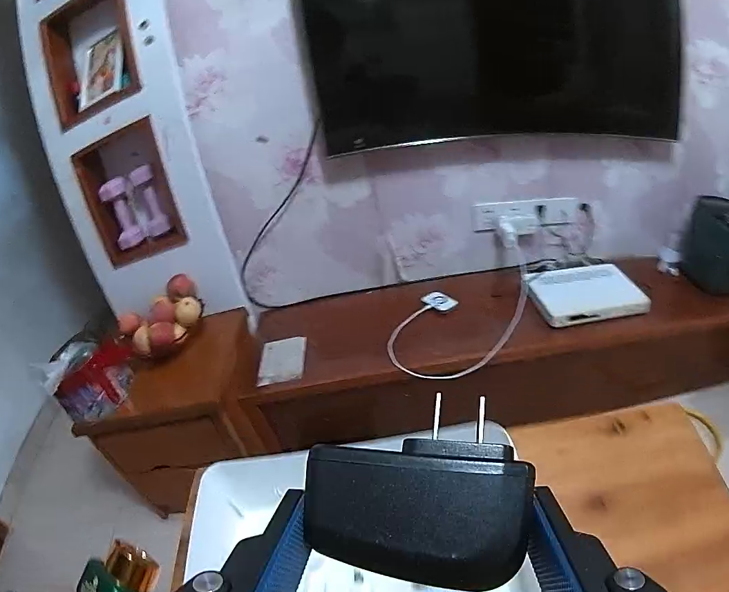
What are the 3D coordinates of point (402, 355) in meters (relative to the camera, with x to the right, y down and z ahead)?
(0.094, 0.147, 1.051)

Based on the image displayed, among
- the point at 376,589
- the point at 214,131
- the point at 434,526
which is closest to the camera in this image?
the point at 434,526

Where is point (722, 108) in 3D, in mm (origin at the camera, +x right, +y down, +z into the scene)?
(1140, -734, 966)

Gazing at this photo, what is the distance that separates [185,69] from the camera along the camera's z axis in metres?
0.967

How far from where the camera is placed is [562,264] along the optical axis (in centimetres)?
126.4

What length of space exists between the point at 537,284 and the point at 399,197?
18.08 inches

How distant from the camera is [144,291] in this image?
3.854 ft

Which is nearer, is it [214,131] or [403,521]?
[403,521]

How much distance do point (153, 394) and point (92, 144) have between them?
0.699 metres

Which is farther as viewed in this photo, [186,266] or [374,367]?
[186,266]

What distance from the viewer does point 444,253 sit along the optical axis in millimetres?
1292

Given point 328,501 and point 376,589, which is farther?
point 376,589

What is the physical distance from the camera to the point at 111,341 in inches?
37.41

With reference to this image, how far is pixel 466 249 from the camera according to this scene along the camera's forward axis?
1288mm

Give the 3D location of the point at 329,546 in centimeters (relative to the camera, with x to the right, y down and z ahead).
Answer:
(-1.0, 5.8, 8.9)

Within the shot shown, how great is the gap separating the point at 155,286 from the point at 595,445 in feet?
3.891

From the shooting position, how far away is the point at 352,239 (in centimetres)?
126.2

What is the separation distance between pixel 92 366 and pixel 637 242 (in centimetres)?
166.5

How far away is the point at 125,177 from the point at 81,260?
4.960 ft

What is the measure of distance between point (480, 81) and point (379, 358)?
760mm

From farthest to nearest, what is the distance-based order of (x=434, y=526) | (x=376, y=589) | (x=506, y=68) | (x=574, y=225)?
(x=574, y=225), (x=506, y=68), (x=376, y=589), (x=434, y=526)

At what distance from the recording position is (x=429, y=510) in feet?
0.274

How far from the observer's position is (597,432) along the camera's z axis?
430mm
